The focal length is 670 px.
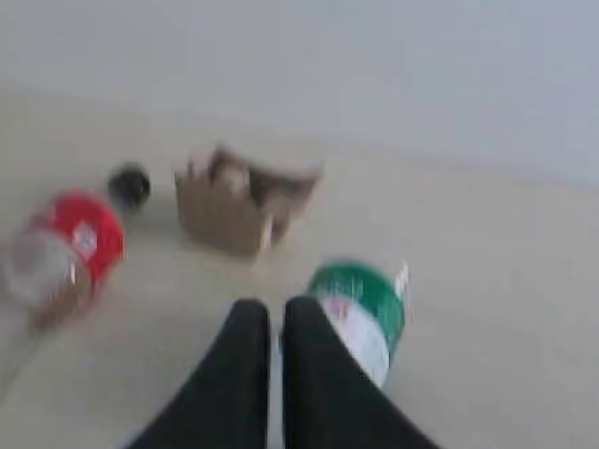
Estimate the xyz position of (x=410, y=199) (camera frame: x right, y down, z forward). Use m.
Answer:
(0.100, -0.023, 0.614)

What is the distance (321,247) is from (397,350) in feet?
0.397

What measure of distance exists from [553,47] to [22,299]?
49.0 centimetres

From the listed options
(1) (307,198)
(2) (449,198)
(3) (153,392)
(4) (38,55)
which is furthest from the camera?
(4) (38,55)

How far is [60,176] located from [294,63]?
9.86 inches

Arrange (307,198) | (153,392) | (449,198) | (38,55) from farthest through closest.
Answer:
(38,55) > (449,198) > (307,198) > (153,392)

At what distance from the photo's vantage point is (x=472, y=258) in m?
0.539

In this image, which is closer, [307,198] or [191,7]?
[307,198]

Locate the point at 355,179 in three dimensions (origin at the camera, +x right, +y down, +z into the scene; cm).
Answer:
(5.3, -4.3, 64.0)

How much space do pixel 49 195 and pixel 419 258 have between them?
31.2cm

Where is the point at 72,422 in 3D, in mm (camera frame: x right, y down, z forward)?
(-122, 105, 370)

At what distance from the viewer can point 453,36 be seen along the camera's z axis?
0.620 m

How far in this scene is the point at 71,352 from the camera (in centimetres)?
41.4

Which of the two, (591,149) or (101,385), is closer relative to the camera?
(101,385)

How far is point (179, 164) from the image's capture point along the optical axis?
63.8 cm

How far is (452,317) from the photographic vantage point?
18.74 inches

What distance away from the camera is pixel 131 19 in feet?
2.231

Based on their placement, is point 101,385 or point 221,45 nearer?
point 101,385

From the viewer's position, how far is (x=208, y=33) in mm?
670

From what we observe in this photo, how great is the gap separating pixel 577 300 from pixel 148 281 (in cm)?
31.0

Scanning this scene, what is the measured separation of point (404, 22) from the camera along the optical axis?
62.3cm

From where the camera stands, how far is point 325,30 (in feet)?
2.110

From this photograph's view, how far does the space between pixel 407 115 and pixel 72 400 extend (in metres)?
0.424
